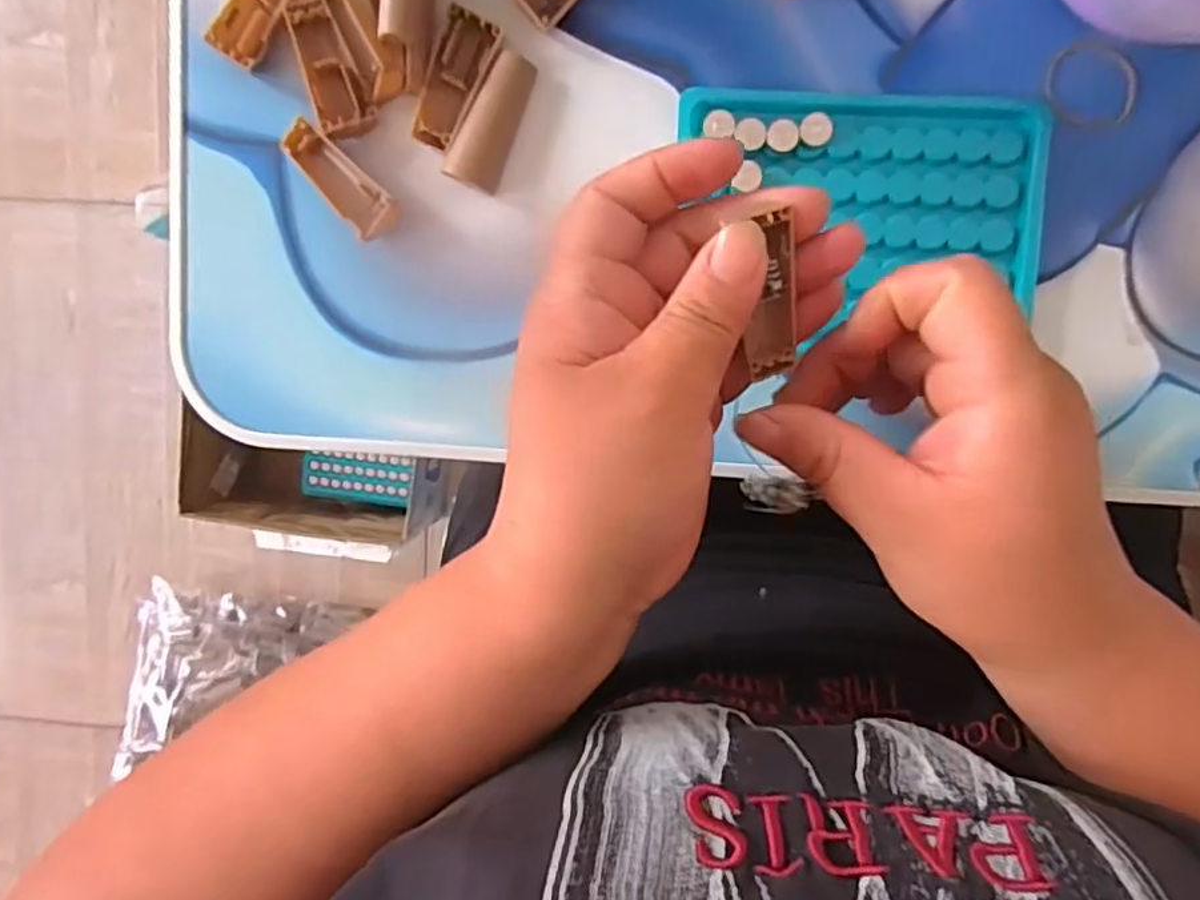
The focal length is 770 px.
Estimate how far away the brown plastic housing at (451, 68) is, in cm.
28.8
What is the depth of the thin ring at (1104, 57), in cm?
27.8
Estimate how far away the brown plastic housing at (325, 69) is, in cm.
28.8
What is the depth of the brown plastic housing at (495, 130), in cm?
29.0
